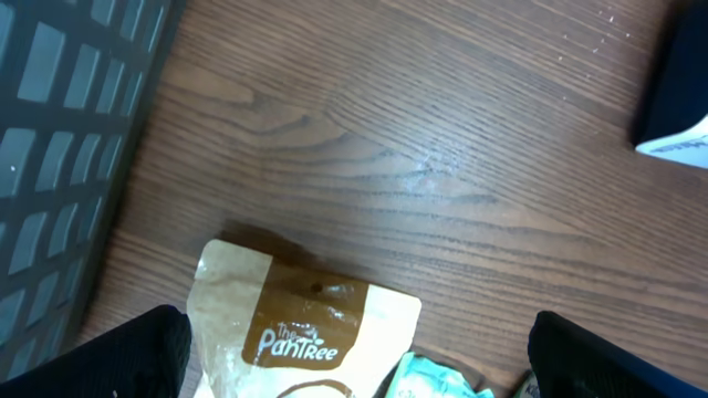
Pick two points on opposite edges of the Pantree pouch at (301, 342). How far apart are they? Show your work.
Actual span ≈ 14.2 cm
Edge pixels: (188, 310), (391, 368)
Span in pixels = √((391 − 188)² + (368 − 310)²) = 211 px
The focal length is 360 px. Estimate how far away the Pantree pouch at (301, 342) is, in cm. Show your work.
Depth = focal length × actual span / span in pixels = 360 × 14.2 / 211 = 24.2 cm
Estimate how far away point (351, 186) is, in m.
0.25
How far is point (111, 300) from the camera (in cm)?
25.0
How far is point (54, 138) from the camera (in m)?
0.14
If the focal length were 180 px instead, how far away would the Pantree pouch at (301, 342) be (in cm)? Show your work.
Depth = focal length × actual span / span in pixels = 180 × 14.2 / 211 = 12.1 cm
